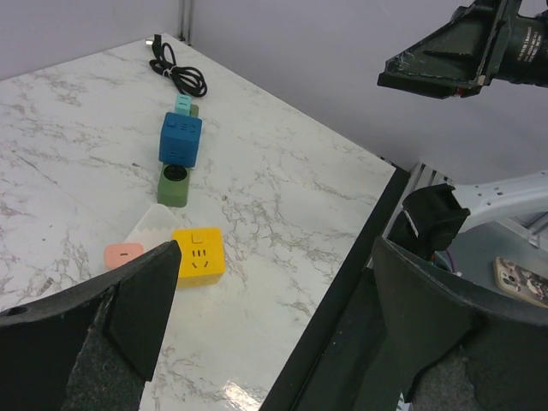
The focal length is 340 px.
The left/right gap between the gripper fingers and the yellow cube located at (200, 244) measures 0.09 m left.
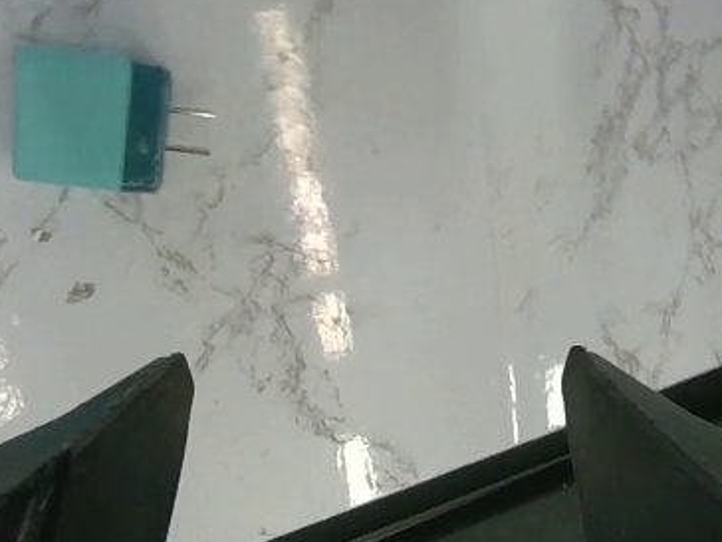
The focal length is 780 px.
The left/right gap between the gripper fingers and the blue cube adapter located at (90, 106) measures 0.09 m left.
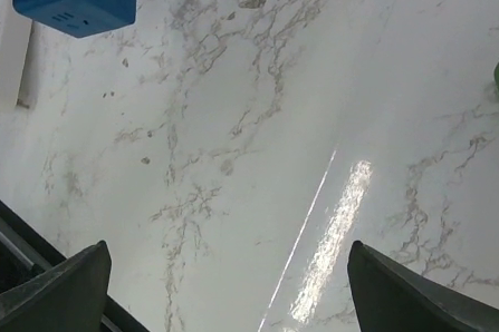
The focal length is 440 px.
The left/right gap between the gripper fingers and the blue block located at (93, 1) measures 0.09 m left.
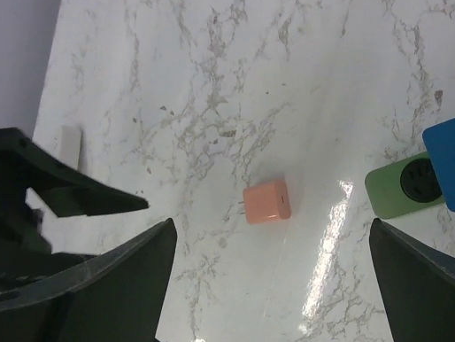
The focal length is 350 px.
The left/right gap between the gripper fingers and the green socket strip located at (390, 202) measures 0.10 m right.
